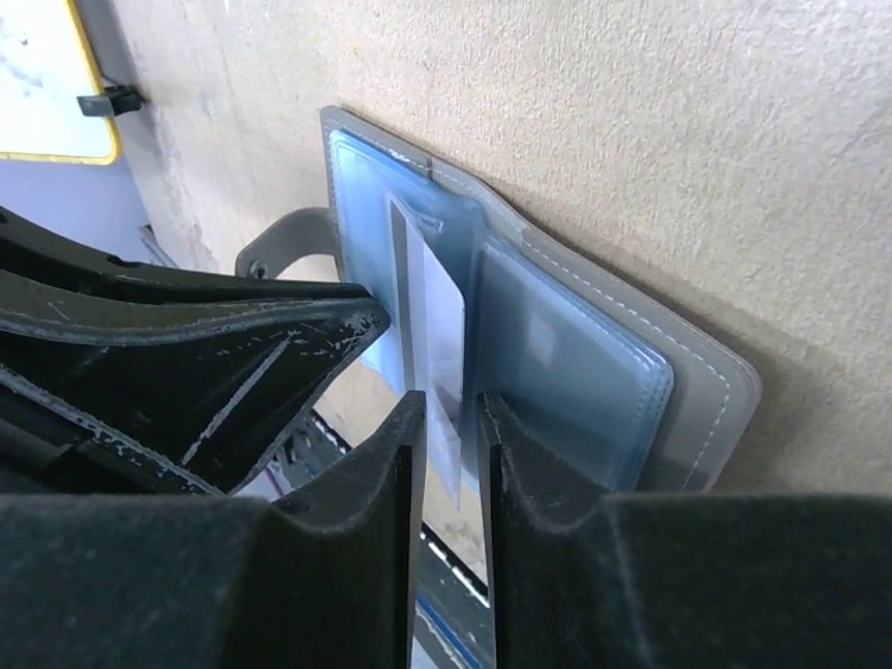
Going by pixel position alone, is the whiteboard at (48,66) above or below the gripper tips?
Above
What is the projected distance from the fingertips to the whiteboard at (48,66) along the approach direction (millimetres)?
About 312mm
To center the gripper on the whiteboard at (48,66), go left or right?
Left
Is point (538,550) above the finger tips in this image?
No
